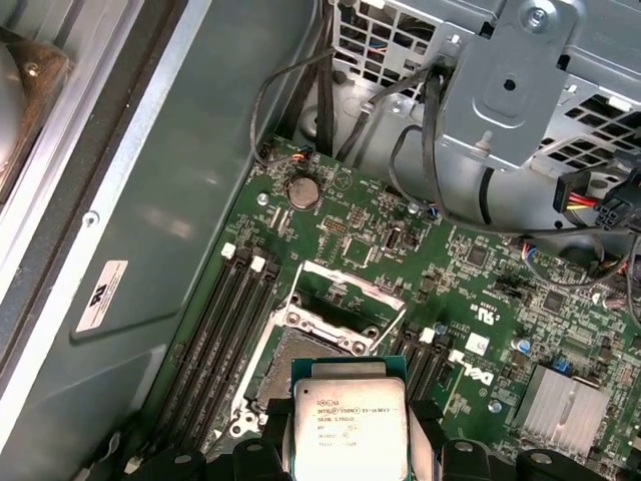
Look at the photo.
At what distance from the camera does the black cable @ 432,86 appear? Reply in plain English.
19.9 cm or so.

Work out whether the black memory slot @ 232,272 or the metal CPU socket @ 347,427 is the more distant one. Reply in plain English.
It's the black memory slot.

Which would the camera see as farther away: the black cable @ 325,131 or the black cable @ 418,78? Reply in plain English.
the black cable @ 325,131

